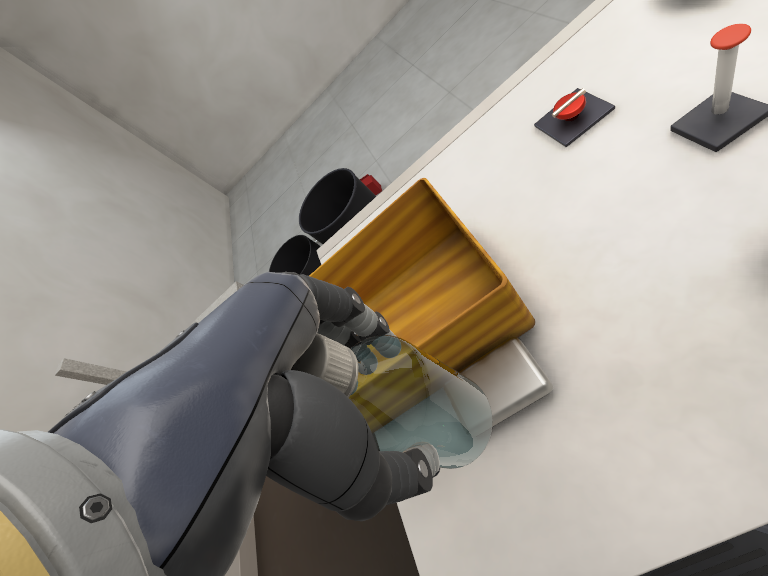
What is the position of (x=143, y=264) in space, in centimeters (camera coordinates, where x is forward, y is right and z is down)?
(217.0, -148.6, -14.5)

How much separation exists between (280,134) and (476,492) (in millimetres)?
3647

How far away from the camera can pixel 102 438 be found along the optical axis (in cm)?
6.4

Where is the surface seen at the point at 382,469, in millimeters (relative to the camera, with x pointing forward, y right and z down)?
(118, -1, 61)

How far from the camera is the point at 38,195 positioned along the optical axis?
6.224 ft

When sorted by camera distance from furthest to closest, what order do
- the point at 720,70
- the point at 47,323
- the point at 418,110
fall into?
the point at 418,110
the point at 47,323
the point at 720,70

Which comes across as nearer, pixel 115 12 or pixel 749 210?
pixel 749 210

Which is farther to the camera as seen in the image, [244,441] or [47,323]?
[47,323]

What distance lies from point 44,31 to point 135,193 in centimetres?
127.1

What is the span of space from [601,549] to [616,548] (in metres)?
0.015

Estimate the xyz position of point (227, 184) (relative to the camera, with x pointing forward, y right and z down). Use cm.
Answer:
(362.4, -161.5, -106.8)

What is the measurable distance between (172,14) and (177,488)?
142.84 inches

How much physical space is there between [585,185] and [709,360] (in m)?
0.310

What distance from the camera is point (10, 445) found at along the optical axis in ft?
0.178

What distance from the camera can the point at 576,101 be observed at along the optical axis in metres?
0.614

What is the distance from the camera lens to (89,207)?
211.8 centimetres

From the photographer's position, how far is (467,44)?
225.5cm

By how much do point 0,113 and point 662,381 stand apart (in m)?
3.230

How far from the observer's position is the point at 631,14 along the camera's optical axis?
2.186ft

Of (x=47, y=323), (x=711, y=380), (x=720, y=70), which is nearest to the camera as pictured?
(x=711, y=380)

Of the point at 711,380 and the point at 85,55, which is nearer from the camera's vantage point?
the point at 711,380

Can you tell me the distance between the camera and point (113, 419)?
67 millimetres

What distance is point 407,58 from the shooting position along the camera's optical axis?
2634 mm
